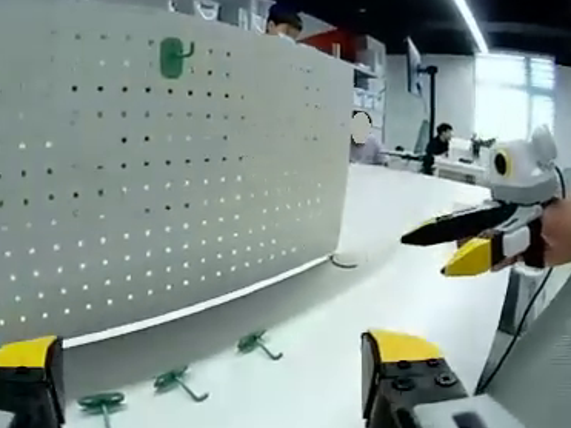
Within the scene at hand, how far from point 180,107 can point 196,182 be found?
0.09m

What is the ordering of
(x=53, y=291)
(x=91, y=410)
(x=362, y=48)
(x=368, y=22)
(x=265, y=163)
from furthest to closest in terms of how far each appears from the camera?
1. (x=362, y=48)
2. (x=368, y=22)
3. (x=265, y=163)
4. (x=53, y=291)
5. (x=91, y=410)

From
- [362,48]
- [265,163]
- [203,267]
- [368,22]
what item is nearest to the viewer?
[203,267]

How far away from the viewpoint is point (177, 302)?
1.287ft

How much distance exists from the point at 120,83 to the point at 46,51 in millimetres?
82

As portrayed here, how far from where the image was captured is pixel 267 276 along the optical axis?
51.0cm

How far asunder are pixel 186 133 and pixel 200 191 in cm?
7.2

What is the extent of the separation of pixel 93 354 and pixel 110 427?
0.355 ft

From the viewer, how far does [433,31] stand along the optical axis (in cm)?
430.2

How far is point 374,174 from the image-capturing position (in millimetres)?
1763

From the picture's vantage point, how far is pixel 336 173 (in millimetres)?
584

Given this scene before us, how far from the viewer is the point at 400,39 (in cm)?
470.6

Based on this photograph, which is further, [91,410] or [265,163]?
[265,163]

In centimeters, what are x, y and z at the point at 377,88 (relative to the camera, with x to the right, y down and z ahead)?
(153.9, -190.8, 476.0)

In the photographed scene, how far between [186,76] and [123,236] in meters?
0.19

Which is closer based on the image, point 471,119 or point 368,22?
point 368,22

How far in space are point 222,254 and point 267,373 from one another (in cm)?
17.1

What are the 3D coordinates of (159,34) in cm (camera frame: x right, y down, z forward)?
(-12.2, -18.5, 28.0)

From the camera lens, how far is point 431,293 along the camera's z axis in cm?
52.3

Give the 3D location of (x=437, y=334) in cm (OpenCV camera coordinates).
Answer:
(22.4, 17.0, 40.5)

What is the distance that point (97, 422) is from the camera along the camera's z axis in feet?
0.69

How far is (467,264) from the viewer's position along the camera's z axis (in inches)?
9.43

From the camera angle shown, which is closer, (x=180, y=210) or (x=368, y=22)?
(x=180, y=210)
